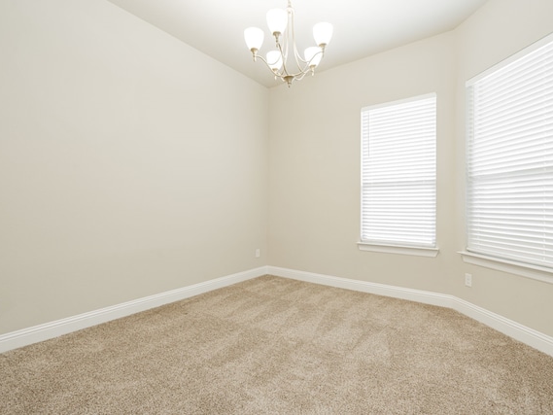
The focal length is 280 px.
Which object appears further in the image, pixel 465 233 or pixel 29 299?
pixel 465 233

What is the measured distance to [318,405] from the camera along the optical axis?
149 cm

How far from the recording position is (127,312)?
2798 mm

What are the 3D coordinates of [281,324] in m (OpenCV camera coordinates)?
(0.05, 1.05, 2.56)

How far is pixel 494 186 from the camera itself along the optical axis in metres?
2.45

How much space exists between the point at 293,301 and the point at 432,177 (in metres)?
2.03

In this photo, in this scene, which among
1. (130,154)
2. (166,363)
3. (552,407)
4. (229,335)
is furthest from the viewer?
(130,154)

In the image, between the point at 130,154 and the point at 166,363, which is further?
the point at 130,154

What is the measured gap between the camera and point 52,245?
2.34 metres

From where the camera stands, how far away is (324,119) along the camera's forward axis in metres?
3.81

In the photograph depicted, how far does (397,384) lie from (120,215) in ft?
8.59

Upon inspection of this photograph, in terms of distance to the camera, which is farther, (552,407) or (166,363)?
(166,363)

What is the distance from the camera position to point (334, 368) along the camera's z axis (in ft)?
6.01

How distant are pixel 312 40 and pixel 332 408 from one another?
10.8 ft

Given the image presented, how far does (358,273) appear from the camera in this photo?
11.6 ft

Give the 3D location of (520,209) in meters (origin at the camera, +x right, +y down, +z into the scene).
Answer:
(1.97, 0.02, 2.20)

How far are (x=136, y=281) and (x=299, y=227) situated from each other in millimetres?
2133

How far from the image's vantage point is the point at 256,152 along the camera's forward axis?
422 cm

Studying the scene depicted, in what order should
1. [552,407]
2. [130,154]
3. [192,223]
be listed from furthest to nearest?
[192,223] > [130,154] > [552,407]

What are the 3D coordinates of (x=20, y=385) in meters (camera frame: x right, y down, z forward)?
(-1.48, 1.03, 1.73)

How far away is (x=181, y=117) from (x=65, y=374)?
251 cm

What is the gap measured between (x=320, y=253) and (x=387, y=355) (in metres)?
1.93

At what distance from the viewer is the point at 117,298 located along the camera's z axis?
8.97 feet
